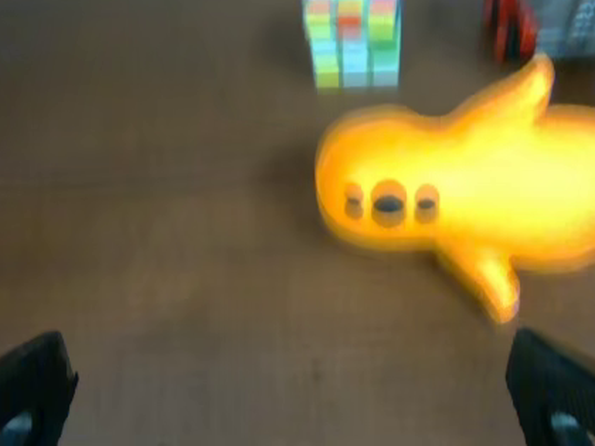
In the photo, the yellow toy at (506, 191) is found to the right of the gripper.
The forward distance from the fingertips along the gripper's axis to the yellow toy at (506, 191) is 94 millimetres.
